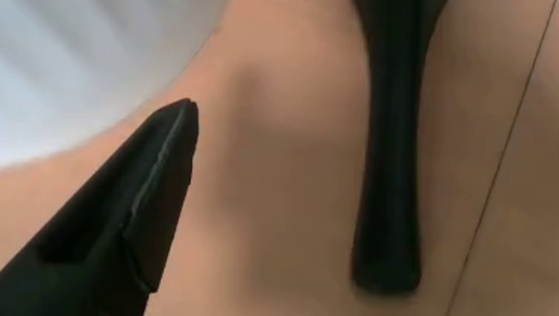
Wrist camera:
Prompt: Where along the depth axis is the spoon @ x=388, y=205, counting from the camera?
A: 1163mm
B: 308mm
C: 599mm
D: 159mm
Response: D: 159mm

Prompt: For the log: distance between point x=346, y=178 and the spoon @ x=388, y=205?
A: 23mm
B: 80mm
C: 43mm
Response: A: 23mm

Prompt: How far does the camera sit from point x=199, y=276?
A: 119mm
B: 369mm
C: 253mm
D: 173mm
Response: D: 173mm

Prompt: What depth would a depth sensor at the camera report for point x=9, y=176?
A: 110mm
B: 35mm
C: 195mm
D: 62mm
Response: C: 195mm

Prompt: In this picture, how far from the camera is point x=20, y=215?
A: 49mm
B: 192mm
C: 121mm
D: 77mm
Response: B: 192mm

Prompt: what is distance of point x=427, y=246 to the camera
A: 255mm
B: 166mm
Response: B: 166mm

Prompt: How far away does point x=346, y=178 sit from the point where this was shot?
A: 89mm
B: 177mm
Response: B: 177mm

